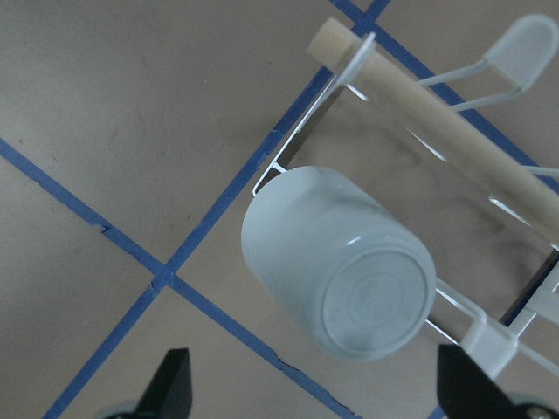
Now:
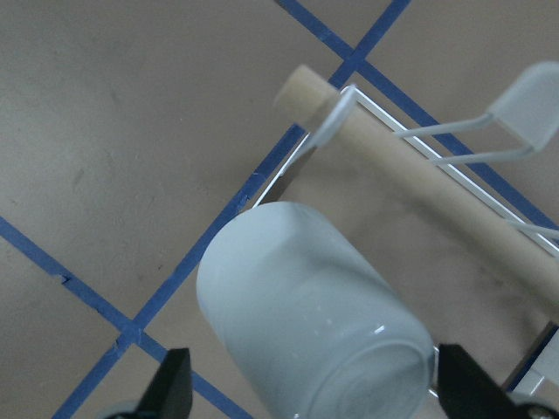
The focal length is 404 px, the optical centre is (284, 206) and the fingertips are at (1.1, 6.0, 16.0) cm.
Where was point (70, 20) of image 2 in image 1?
out of view
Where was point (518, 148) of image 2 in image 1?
[508, 90]
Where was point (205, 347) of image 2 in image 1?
[232, 288]
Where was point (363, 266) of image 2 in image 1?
[376, 204]
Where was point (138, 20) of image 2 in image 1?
out of view
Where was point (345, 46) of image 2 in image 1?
[356, 10]
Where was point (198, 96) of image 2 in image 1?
[221, 59]
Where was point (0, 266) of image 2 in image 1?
[44, 217]
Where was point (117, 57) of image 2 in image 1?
[145, 22]
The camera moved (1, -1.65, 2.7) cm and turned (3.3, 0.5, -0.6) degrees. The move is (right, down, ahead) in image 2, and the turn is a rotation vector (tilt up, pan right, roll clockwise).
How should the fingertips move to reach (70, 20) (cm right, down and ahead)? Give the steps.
Same point in image 1: out of view, so can't triangulate
Estimated depth: about 26.6 cm
Right of the camera: about -14.2 cm
Down from the camera: about -12.4 cm
From the fingertips = (right, down, depth) - fingertips = (-14.2, -12.4, 26.6) - (1.1, 6.0, 16.0) = (-15.3, -18.4, 10.6) cm
If I closed now, would that point be between the fingertips? no
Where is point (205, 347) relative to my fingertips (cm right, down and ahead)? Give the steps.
Same point in image 1: (232, 288)
Lens distortion: small
With the camera's turn undone = (232, 288) rotated by (-3.3, -0.5, 0.6) degrees = (227, 312)
Parallax in y = 312 - 347 = -35 px
Pixels from centre = 312 - 206 = 106 px
Depth = (focal length * move down - pixels from centre * move ahead) / parallax = (404 * (-1.65) - 106 * 2.7) / (-35) = (-666.6 - 286.2) / (-35) = -952.8 / (-35) = 27.2 cm
Right of the camera = (x - centre x) * depth / focal length = (205 - 284) * 27.2 / 404 = -5.3 cm
Down from the camera = (y - centre y) * depth / focal length = (347 - 206) * 27.2 / 404 = 9.5 cm
From the fingertips = (right, down, depth) - fingertips = (-5.3, 9.5, 27.2) - (1.1, 6.0, 16.0) = (-6.4, 3.5, 11.2) cm
If I closed now, would that point be between the fingertips? no
